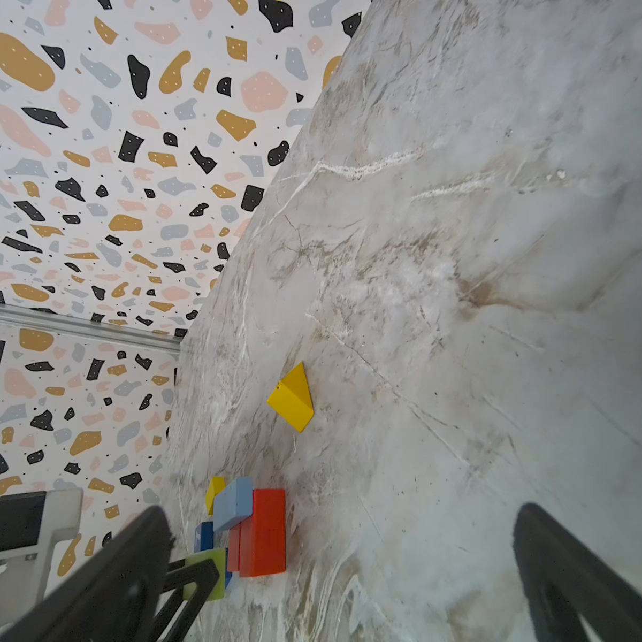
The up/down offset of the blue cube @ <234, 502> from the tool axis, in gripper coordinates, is 17.5 cm down.
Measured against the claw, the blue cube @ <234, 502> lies left.
